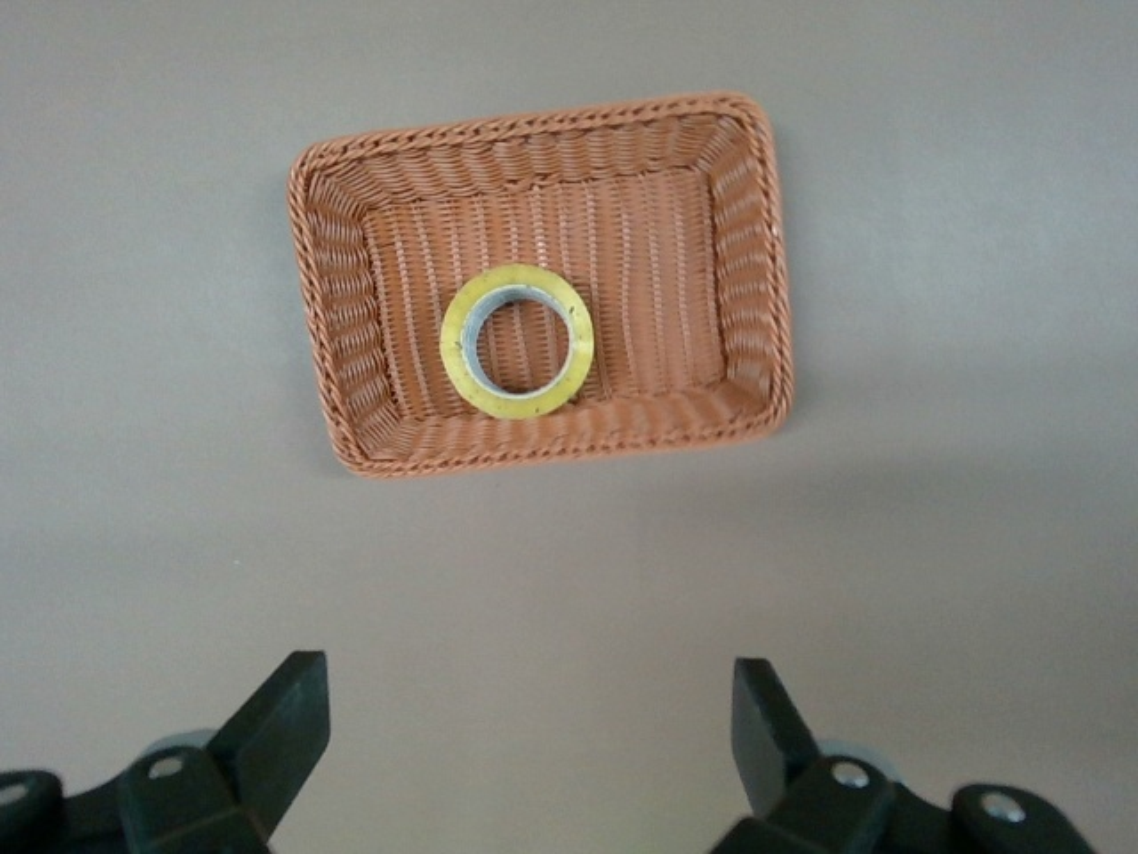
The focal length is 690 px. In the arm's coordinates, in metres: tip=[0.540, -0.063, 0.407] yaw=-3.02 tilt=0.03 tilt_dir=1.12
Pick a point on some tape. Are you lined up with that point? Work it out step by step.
Tape: at (459, 344)
Spot straight below the gripper: (570, 463)
Error right in the image ≈ -0.080 m
Error up in the image ≈ 0.088 m
Image right, in the arm's axes = (cos(yaw), sin(yaw)) = (cos(-3.02), sin(-3.02)) = (-0.993, -0.121)
Image up, in the arm's axes = (-sin(yaw), cos(yaw)) = (0.121, -0.993)
Move = error right · image right + error up · image up = -0.080 · (-0.993, -0.121) + 0.088 · (0.121, -0.993) = (0.090, -0.078) m
New position = tip + move = (0.540, -0.063) + (0.090, -0.078) = (0.630, -0.141) m
Distance to move = √(0.090² + (-0.078)²) = 0.119 m
Lined up (within 0.02 m)? 0.119 ≥ 0.02, so no
